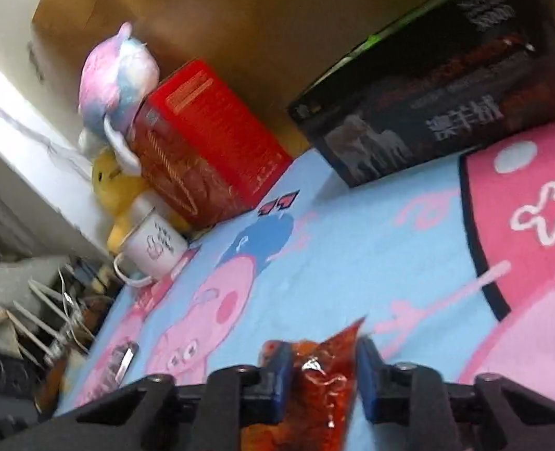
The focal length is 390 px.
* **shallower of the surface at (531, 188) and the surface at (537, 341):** The surface at (537, 341).
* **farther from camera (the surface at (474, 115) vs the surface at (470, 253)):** The surface at (474, 115).
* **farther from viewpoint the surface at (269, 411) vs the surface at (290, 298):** The surface at (290, 298).
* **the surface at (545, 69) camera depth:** 0.15m.
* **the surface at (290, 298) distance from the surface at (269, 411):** 0.16m.
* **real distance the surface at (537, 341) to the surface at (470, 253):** 0.06m.
